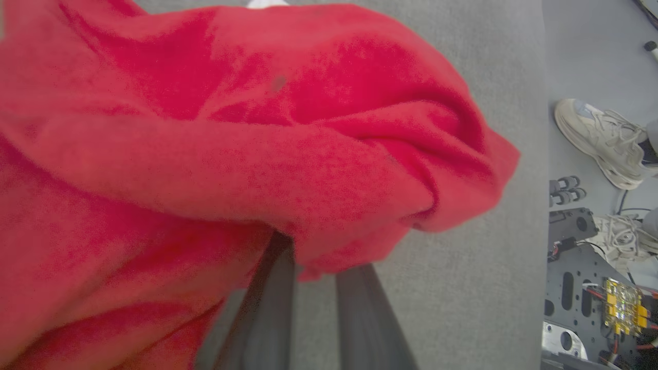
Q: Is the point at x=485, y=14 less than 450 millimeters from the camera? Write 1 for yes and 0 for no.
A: 1
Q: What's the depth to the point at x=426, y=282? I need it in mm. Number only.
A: 134
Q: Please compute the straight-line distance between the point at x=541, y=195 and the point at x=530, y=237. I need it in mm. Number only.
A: 37
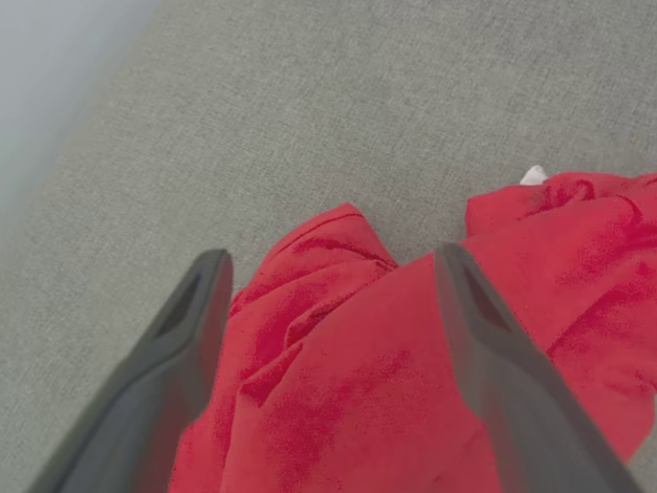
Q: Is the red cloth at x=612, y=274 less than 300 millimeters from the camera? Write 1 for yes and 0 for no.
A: 1
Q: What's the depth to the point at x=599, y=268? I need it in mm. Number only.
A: 181
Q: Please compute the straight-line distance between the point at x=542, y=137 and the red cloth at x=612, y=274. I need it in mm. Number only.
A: 104
